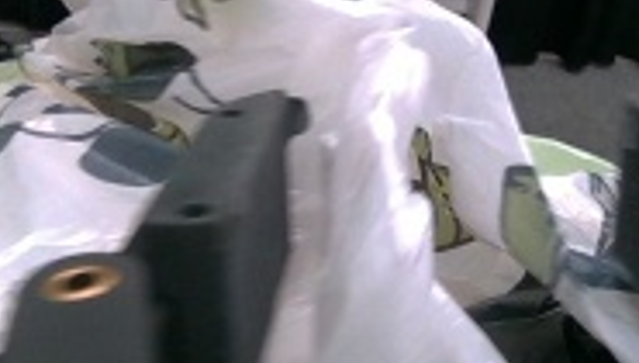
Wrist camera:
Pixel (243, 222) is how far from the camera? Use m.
0.082 meters
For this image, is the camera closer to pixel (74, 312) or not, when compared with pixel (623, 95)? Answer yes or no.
yes
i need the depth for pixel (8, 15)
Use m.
1.869 meters
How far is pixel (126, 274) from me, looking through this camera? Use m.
0.073 meters
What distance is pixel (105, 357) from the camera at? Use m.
0.063 meters
